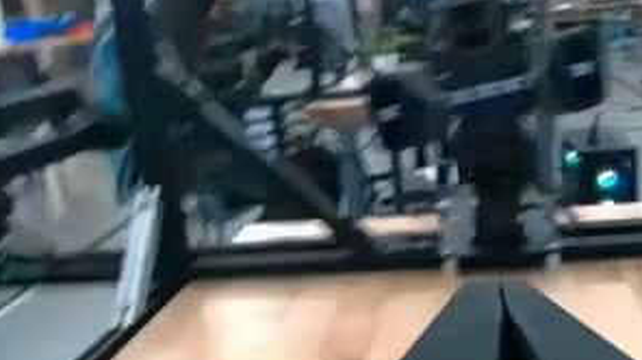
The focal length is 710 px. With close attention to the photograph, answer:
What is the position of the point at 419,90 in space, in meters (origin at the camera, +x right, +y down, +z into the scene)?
(0.079, -0.071, 0.552)

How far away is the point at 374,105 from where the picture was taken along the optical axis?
583 millimetres

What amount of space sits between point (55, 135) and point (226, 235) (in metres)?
0.25

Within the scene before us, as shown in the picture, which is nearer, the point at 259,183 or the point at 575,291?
the point at 575,291

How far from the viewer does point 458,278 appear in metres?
0.71

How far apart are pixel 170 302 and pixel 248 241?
0.12 metres

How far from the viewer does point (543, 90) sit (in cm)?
53.6

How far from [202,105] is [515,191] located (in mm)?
337

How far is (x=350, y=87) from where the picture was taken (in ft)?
7.42

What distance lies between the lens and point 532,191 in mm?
717

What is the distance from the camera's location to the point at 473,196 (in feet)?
2.42

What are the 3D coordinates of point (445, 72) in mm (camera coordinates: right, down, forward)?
(102, -87, 565)

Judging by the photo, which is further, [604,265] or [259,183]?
[259,183]

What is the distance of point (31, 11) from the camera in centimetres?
454.5

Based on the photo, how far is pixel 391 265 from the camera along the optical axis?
2.471ft

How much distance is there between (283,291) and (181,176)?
16.8 cm

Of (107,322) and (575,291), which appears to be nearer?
(575,291)

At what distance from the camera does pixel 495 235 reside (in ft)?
2.39

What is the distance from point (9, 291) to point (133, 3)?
37.6 centimetres

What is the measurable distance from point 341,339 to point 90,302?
1.049ft

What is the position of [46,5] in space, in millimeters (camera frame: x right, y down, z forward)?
(-1608, -1044, 4541)
